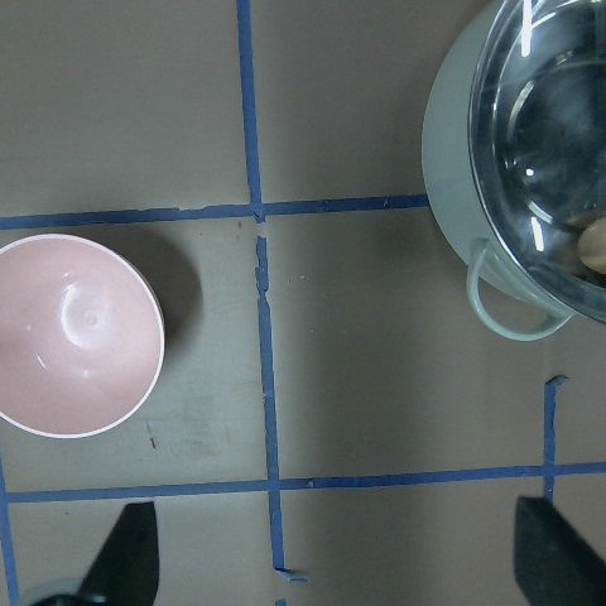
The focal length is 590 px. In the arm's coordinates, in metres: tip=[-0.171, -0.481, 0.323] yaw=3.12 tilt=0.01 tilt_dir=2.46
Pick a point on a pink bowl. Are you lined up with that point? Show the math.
Pink bowl: at (59, 328)
Spot straight below the gripper: (301, 327)
Gap right in the image ≈ -0.196 m
Gap up in the image ≈ 0.005 m
Image right, in the arm's axes = (cos(yaw), sin(yaw)) = (cos(3.12), sin(3.12)) = (-1.000, 0.022)
Image up, in the arm's axes = (-sin(yaw), cos(yaw)) = (-0.022, -1.000)
Move = gap right × image right + gap up × image up = -0.196 × (-1.000, 0.022) + 0.005 × (-0.022, -1.000) = (0.196, -0.009) m
New position = tip + move = (-0.171, -0.481) + (0.196, -0.009) = (0.025, -0.490) m
Length of the move = √(0.196² + (-0.009)²) = 0.196 m
Lined up (within 0.02 m)? 0.196 ≥ 0.02, so no
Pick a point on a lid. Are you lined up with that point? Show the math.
Lid: at (578, 116)
Spot straight below the gripper: (301, 327)
Gap right in the image ≈ 0.200 m
Gap up in the image ≈ 0.155 m
Image right, in the arm's axes = (cos(yaw), sin(yaw)) = (cos(3.12), sin(3.12)) = (-1.000, 0.022)
Image up, in the arm's axes = (-sin(yaw), cos(yaw)) = (-0.022, -1.000)
Move = gap right × image right + gap up × image up = 0.200 × (-1.000, 0.022) + 0.155 × (-0.022, -1.000) = (-0.203, -0.151) m
New position = tip + move = (-0.171, -0.481) + (-0.203, -0.151) = (-0.374, -0.632) m
Length of the move = √((-0.203)² + (-0.151)²) = 0.253 m
Lined up (within 0.02 m)? 0.253 ≥ 0.02, so no
